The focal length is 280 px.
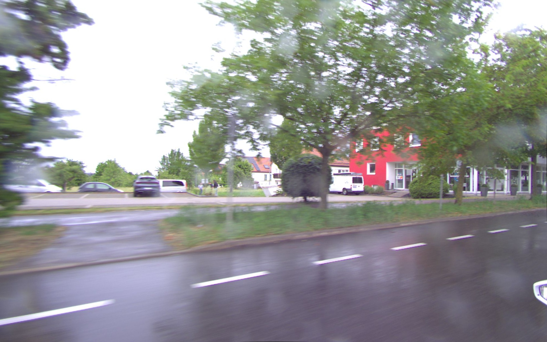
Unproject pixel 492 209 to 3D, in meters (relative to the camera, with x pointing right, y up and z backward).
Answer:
(8.79, -1.42, -11.35)

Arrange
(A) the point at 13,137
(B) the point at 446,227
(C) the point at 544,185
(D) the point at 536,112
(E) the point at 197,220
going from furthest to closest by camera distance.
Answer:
(C) the point at 544,185
(D) the point at 536,112
(B) the point at 446,227
(E) the point at 197,220
(A) the point at 13,137

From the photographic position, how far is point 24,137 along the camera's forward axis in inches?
217

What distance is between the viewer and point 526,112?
1110cm

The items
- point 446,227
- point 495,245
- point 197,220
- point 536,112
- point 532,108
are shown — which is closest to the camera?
point 197,220

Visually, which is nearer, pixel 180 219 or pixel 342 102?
pixel 342 102

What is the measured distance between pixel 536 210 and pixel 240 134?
44.3 ft

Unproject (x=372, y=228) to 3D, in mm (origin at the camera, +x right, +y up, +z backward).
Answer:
(2624, -1440, -7569)

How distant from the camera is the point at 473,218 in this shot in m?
9.77

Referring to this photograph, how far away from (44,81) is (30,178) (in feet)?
9.25

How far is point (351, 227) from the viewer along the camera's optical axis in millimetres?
7268

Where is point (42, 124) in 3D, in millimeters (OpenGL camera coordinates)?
(-4536, 908, -5449)

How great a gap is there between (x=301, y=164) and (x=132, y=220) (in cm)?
839

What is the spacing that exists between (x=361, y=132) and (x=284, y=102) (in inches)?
202

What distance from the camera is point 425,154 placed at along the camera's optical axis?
9967 millimetres

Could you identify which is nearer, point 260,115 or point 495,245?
point 260,115

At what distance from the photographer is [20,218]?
6548mm

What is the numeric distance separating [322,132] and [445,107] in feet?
12.6

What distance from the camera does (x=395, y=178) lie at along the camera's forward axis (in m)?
32.6

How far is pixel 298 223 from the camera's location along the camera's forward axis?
693cm

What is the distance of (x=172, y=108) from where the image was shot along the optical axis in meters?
7.83

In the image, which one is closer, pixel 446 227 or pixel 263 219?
pixel 263 219

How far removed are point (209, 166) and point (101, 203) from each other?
7687mm
